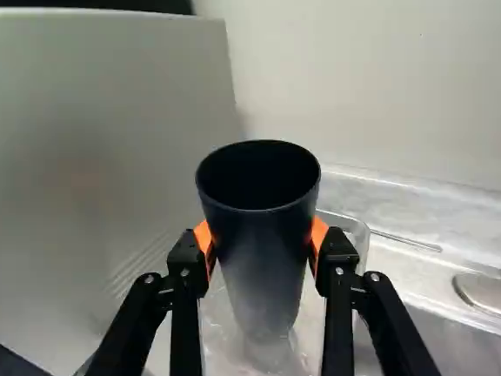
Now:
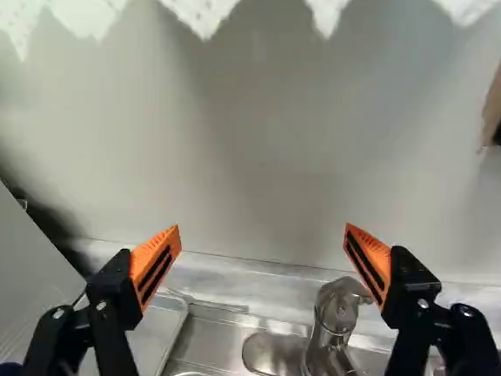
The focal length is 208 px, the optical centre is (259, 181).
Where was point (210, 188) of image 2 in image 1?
[463, 64]
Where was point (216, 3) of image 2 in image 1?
out of view
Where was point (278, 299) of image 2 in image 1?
[494, 241]
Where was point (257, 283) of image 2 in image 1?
[473, 213]
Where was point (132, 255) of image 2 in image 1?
moved
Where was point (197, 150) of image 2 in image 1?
[475, 2]
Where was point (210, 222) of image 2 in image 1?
[432, 122]
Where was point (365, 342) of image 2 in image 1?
out of view
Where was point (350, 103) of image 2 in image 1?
out of view
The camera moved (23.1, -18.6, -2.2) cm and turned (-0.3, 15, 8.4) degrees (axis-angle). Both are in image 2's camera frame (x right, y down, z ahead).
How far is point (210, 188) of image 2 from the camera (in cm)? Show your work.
Same point in image 1: (463, 64)
Lens distortion: too large to triangulate
Depth ≈ 32.1 cm
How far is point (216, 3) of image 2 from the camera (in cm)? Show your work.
Same point in image 1: out of view, so can't triangulate
Depth ≈ 19.7 cm
